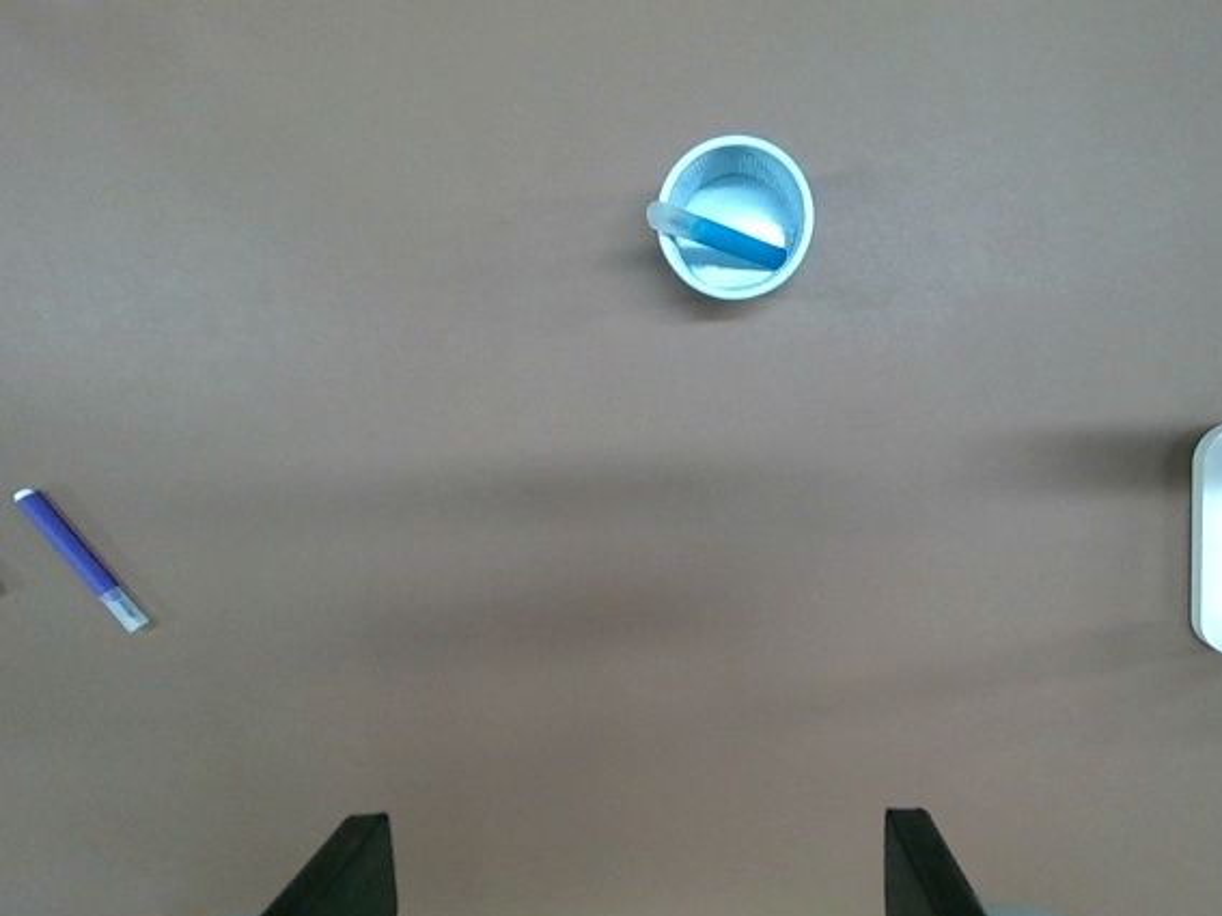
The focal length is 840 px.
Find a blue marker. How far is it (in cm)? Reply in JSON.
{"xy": [65, 539], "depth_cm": 63.0}
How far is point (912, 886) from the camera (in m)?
0.13
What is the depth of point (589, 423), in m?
0.60
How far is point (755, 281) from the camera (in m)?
0.57
